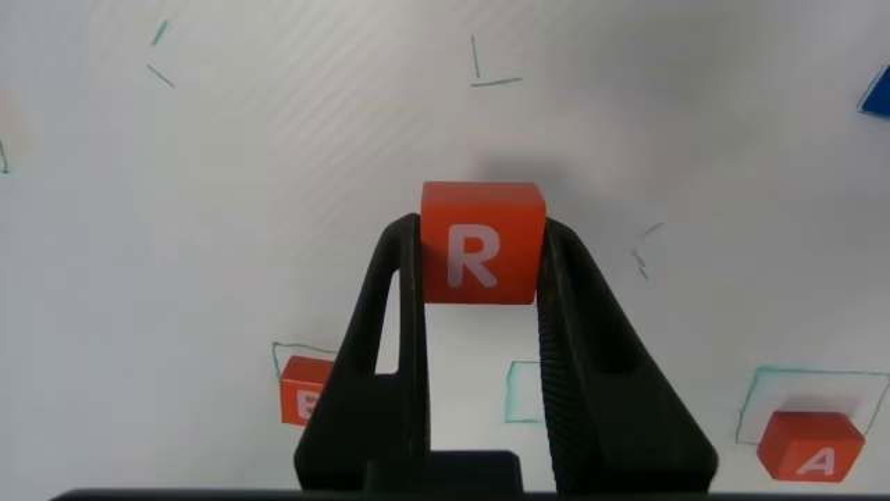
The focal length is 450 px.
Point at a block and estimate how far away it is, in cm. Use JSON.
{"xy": [483, 217], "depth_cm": 10.4}
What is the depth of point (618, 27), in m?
0.14
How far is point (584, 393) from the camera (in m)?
0.07
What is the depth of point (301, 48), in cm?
14.5
